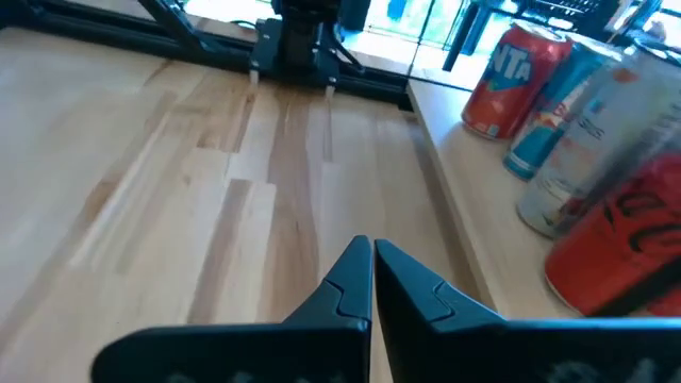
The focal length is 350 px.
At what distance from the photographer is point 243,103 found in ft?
1.42

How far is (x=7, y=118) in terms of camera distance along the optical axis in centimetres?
31.7

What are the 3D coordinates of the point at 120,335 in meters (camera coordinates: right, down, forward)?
(-0.139, 0.088, 0.210)

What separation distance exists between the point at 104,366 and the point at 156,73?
485 mm

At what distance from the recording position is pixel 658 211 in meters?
0.19

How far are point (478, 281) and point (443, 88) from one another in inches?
12.99

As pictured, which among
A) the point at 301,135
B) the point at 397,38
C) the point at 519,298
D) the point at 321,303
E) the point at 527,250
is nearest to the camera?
the point at 321,303

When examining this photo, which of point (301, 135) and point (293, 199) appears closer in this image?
point (293, 199)

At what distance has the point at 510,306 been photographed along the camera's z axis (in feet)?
0.79

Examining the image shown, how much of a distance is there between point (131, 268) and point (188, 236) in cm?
4.5

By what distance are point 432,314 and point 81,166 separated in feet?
1.13

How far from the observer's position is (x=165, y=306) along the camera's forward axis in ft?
0.75

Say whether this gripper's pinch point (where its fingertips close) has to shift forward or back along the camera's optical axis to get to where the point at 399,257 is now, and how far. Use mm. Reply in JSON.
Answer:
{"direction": "back", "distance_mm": 23}

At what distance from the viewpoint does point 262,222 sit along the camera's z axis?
0.30m

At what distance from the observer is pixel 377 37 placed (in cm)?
324.1

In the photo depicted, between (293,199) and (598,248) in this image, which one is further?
(293,199)

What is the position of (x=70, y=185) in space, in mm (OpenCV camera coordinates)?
(-226, -6, 280)

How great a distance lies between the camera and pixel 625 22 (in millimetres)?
2080

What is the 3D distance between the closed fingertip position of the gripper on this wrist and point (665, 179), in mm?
189

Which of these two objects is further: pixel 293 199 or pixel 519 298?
pixel 293 199

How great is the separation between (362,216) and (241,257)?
0.12m

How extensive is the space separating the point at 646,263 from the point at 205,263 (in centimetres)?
28.9

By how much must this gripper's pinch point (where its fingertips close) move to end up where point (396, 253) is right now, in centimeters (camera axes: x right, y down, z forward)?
(0.3, -0.3, -1.9)

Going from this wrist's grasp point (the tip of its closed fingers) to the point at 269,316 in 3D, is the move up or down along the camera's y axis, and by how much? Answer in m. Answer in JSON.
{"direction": "down", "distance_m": 0.068}

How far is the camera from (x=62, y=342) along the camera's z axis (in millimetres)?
200

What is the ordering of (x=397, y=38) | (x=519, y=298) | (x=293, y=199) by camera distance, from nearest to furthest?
(x=519, y=298) → (x=293, y=199) → (x=397, y=38)

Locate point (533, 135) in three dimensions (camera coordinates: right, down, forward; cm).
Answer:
(18.8, -5.7, 34.4)
